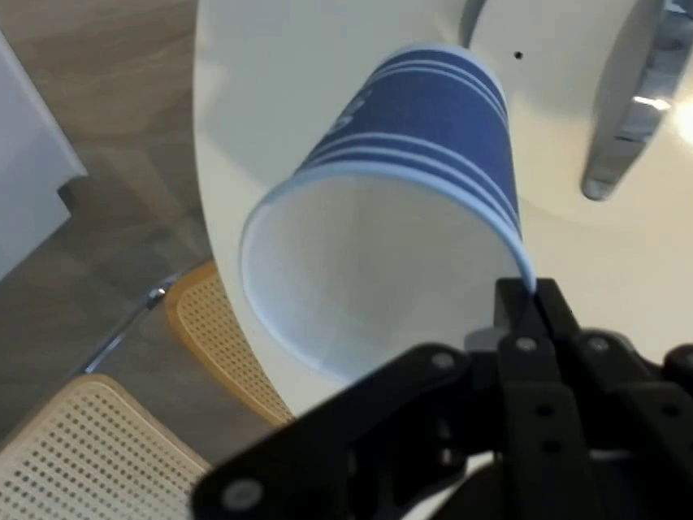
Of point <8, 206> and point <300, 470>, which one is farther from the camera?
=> point <8, 206>
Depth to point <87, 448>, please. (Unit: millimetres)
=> 905mm
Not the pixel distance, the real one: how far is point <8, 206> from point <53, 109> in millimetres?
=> 231mm
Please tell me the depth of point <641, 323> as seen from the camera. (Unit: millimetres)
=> 441mm
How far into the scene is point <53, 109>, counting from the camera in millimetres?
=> 1354mm
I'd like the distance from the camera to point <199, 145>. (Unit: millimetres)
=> 448mm
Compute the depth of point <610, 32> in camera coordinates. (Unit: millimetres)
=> 313mm
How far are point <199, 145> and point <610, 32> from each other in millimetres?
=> 287mm
